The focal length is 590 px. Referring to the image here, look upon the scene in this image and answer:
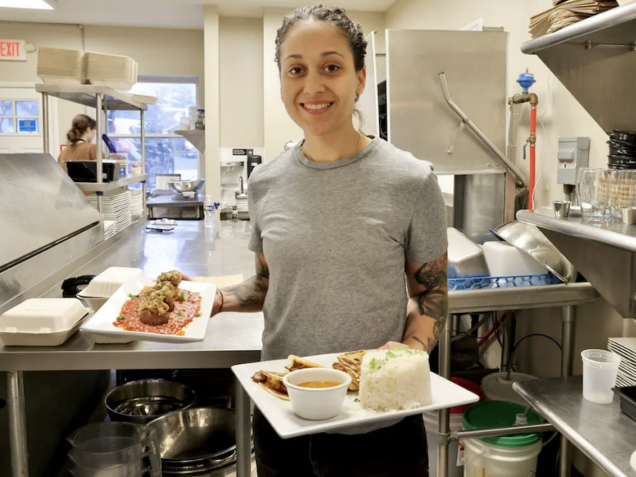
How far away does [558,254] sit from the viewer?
2.25 meters

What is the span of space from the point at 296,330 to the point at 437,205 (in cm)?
42

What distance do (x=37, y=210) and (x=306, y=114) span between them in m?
1.49

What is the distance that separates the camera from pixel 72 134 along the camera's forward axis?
5322 millimetres

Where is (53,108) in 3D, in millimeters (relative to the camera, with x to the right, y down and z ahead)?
(-3389, -1666, 7670)

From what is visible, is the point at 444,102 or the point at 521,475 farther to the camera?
the point at 444,102

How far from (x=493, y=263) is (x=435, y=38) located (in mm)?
1099

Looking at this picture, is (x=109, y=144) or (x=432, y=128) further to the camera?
(x=109, y=144)

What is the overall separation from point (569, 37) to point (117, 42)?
7035 millimetres

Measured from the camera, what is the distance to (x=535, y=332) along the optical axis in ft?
9.55

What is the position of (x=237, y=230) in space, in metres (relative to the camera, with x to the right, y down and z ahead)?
(-0.56, -0.05, 4.12)

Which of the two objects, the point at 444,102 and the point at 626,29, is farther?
the point at 444,102

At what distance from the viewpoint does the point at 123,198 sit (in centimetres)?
365

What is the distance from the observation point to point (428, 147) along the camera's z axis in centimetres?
280

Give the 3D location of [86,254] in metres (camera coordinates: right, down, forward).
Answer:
(-1.03, 0.07, 2.66)

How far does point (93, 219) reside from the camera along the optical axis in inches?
114

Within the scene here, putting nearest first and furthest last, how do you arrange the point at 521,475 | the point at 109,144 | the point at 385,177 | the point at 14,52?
the point at 385,177, the point at 521,475, the point at 109,144, the point at 14,52

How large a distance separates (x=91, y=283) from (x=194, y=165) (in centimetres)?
664

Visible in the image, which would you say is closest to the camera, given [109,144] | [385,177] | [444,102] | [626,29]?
[385,177]

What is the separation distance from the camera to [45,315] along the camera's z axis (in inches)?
62.0

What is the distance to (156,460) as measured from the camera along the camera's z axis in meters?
1.87

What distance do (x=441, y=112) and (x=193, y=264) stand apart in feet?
4.51

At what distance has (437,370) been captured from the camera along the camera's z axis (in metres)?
3.14
